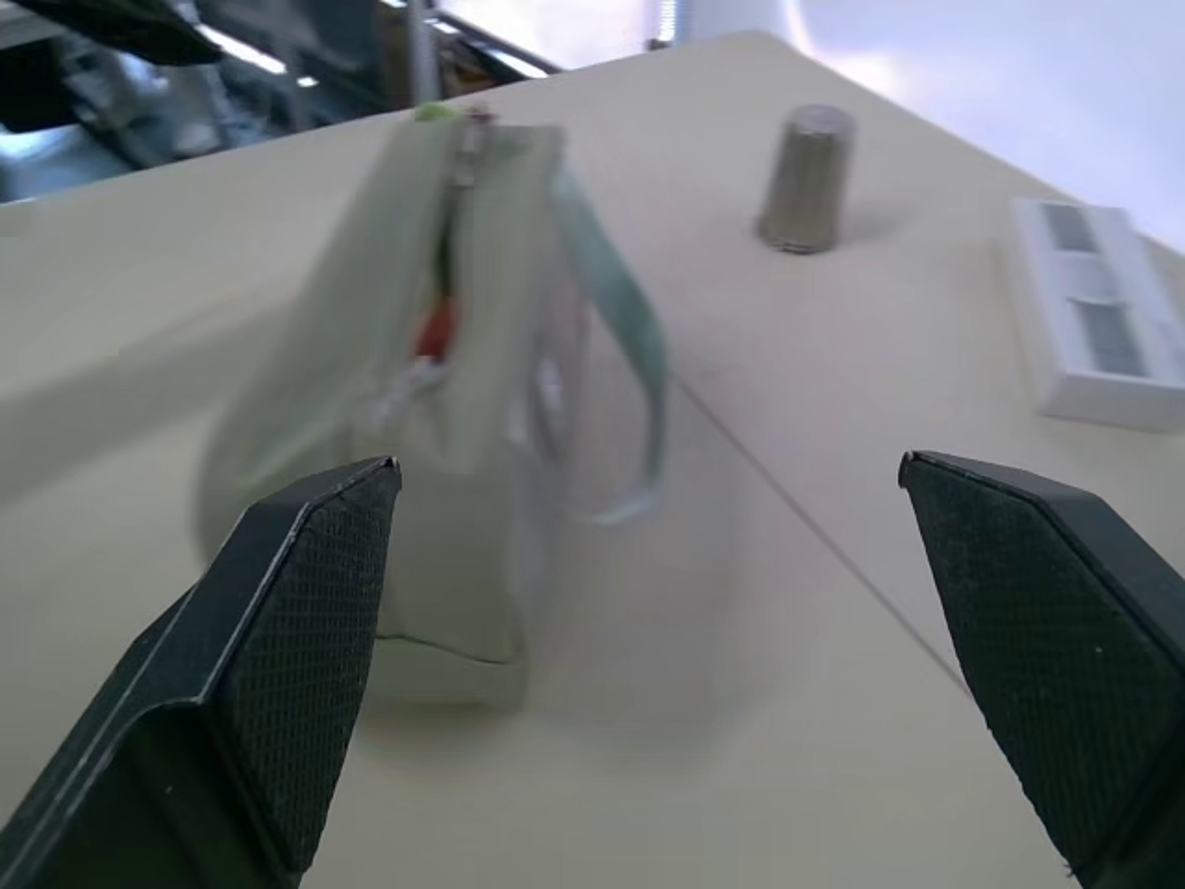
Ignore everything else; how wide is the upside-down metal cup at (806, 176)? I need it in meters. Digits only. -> 0.048
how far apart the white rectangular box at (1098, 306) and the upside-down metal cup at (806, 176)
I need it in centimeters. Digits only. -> 19.3
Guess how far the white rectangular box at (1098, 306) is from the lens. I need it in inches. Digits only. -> 16.9
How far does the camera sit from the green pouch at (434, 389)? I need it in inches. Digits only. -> 9.2
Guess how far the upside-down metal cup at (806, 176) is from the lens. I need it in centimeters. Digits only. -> 48.7
